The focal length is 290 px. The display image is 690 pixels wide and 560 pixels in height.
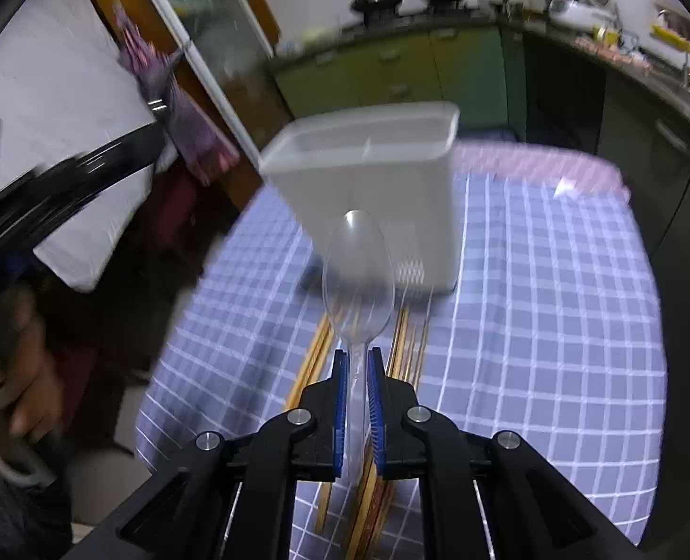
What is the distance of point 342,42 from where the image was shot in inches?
45.38

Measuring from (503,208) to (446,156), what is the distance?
0.201 meters

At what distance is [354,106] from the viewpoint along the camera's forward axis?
4.884 ft

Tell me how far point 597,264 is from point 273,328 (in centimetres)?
36.7

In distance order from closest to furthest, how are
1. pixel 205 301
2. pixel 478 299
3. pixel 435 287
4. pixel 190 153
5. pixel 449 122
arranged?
pixel 449 122 < pixel 478 299 < pixel 435 287 < pixel 205 301 < pixel 190 153

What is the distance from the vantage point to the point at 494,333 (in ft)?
0.760

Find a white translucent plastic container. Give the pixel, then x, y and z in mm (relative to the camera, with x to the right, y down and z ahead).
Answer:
(374, 185), at (20, -65, 192)

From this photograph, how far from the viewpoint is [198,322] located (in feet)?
1.214

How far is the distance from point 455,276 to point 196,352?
32.5 cm

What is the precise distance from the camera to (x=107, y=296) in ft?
3.876

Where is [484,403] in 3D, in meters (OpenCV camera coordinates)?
(0.113, 0.100, 0.202)

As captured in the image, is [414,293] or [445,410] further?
[414,293]

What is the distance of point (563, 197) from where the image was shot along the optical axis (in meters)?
0.283

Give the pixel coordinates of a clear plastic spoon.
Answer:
(357, 271)

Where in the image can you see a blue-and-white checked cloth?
[544, 308]

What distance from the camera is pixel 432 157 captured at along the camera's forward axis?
15.4 cm

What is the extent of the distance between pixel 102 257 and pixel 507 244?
1.101m

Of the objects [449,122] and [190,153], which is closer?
[449,122]

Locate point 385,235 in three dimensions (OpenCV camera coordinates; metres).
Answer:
(0.033, -0.037, 0.236)

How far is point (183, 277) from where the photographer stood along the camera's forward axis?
1.725 m
